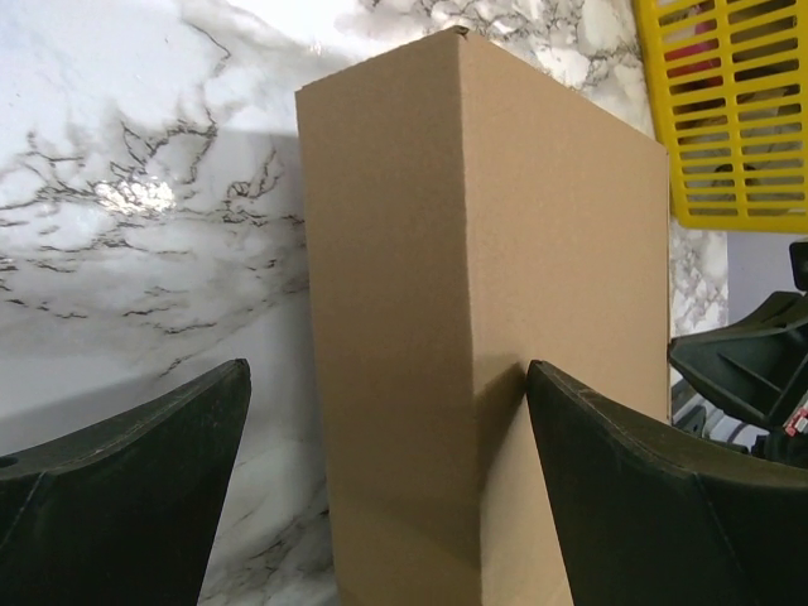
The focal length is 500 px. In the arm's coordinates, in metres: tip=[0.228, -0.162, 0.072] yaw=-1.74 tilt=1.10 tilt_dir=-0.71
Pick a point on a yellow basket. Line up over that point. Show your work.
Yellow basket: at (725, 59)
Where the gripper would land: (386, 371)
Error right in the picture ≈ 0.356 m
Error up in the picture ≈ 0.217 m
Picture right, in the arm's axes = (cos(yaw), sin(yaw)) = (cos(-1.74), sin(-1.74)) = (-0.168, -0.986)
Picture up, in the arm's axes = (-sin(yaw), cos(yaw)) = (0.986, -0.168)
Move = error right × picture right + error up × picture up = 0.356 × (-0.168, -0.986) + 0.217 × (0.986, -0.168) = (0.154, -0.387) m
Target = tip + move = (0.228, -0.162) + (0.154, -0.387) = (0.382, -0.549) m
Length of the move = √(0.154² + (-0.387)²) = 0.417 m
Already lined up (within 0.02 m)? 0.417 ≥ 0.02, so no
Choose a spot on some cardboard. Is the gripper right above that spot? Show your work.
Cardboard: at (486, 213)
Where the gripper would land: (386, 371)
Error right in the picture ≈ 0.007 m
Error up in the picture ≈ 0.044 m
Picture right, in the arm's axes = (cos(yaw), sin(yaw)) = (cos(-1.74), sin(-1.74)) = (-0.168, -0.986)
Picture up, in the arm's axes = (-sin(yaw), cos(yaw)) = (0.986, -0.168)
Move = error right × picture right + error up × picture up = 0.007 × (-0.168, -0.986) + 0.044 × (0.986, -0.168) = (0.042, -0.014) m
Target = tip + move = (0.228, -0.162) + (0.042, -0.014) = (0.270, -0.176) m
Length of the move = √(0.042² + (-0.014)²) = 0.044 m
Lined up (within 0.02 m)? 0.044 ≥ 0.02, so no
